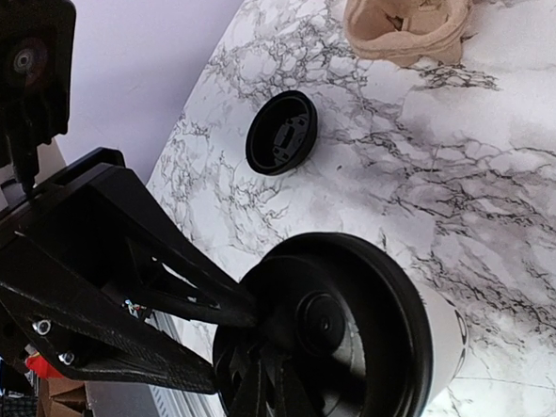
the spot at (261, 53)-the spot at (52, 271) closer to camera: The spot at (52, 271).
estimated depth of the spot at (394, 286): 8.7 cm.
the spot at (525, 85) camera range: 16.2 cm.
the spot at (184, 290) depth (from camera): 12.4 cm.
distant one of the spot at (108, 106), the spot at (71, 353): The spot at (108, 106).
